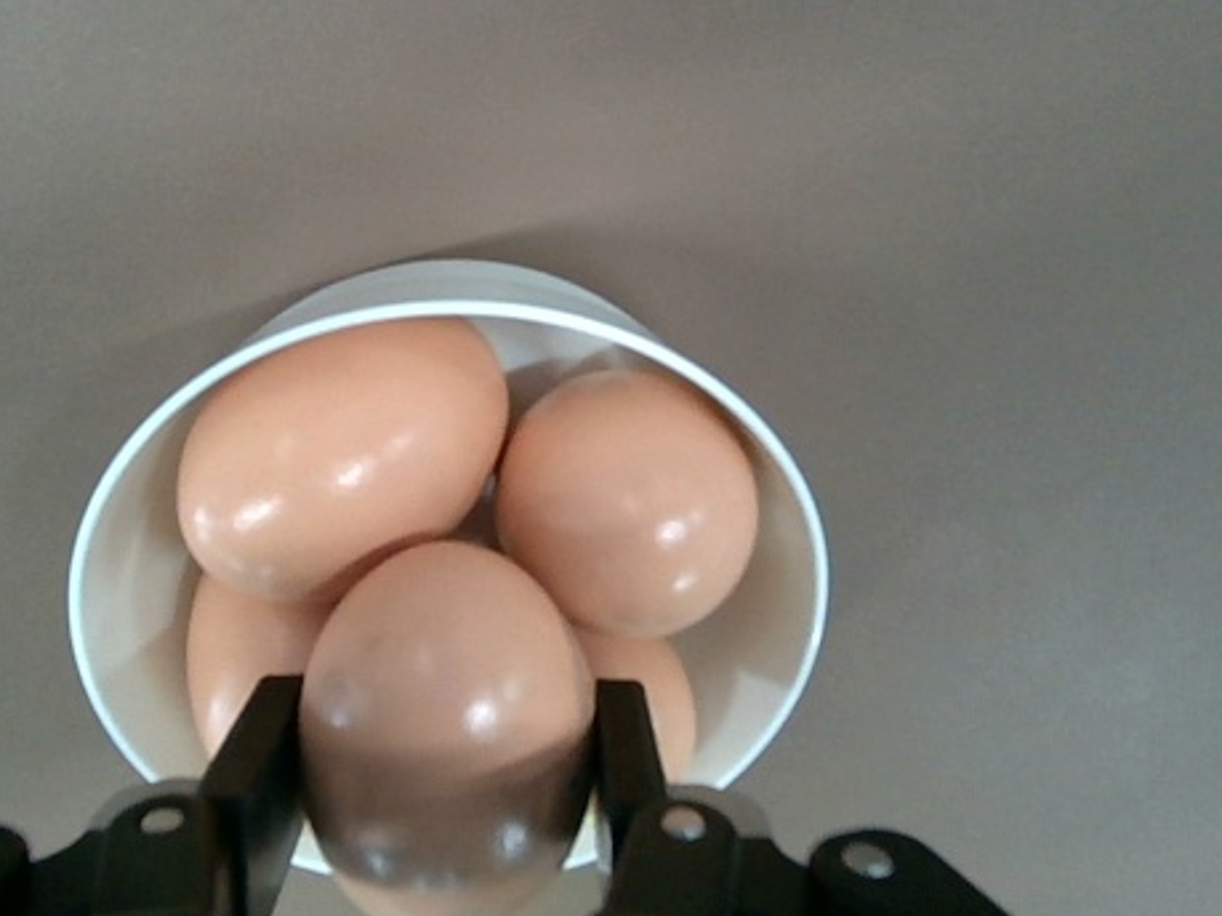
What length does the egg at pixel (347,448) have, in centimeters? 5.5 cm
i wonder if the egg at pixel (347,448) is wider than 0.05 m no
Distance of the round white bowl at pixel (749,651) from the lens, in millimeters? 180 mm
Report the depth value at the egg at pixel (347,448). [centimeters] 14.9 cm
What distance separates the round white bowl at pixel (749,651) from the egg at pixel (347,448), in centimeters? 8.1 cm
